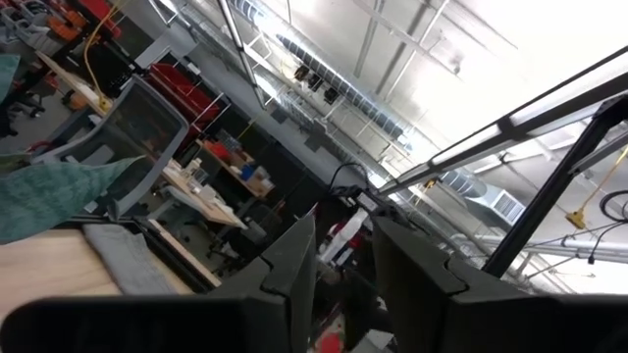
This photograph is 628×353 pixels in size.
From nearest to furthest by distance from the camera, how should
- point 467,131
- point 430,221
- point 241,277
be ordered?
1. point 241,277
2. point 467,131
3. point 430,221

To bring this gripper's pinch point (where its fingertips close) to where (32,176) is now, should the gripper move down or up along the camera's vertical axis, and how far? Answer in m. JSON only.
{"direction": "up", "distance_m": 0.021}

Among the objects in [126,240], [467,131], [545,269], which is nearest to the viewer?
[126,240]

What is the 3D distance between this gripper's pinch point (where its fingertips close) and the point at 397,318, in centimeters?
3.3

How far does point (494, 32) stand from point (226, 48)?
3688mm

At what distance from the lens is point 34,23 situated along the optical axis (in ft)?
8.109

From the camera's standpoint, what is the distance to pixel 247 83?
4938mm

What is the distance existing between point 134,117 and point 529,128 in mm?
2214

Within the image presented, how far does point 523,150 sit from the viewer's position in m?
2.906

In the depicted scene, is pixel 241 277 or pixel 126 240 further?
pixel 126 240

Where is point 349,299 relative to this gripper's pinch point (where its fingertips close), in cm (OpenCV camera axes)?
(5.0, 19.7, 46.0)

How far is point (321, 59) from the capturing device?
3.647m

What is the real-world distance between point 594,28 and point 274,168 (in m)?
3.742

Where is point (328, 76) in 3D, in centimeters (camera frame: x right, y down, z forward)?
(14.2, -120.9, 374.1)

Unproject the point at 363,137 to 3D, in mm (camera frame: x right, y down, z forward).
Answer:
(704, -620, 4729)

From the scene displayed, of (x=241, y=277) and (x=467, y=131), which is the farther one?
(x=467, y=131)

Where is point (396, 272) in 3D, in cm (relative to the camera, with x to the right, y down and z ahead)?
(2.2, 2.5, 8.5)

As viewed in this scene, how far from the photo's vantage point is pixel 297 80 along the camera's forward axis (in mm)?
4500

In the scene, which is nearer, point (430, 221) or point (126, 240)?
point (126, 240)

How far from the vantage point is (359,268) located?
1.967 feet

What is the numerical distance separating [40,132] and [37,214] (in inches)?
153.77

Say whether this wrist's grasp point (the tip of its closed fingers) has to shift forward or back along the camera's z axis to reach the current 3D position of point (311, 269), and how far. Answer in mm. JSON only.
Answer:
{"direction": "back", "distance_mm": 22}

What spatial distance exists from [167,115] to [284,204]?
9.917 ft

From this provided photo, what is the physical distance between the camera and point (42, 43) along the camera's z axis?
8.191ft

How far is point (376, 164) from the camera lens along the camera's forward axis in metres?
4.916

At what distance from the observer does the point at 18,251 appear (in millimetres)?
434

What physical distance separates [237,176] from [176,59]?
204.9 centimetres
